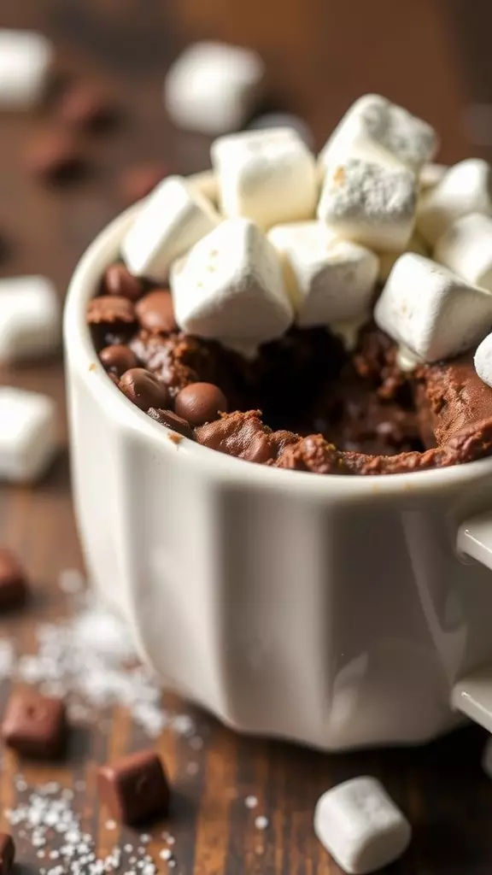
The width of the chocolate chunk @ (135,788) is 13 mm.
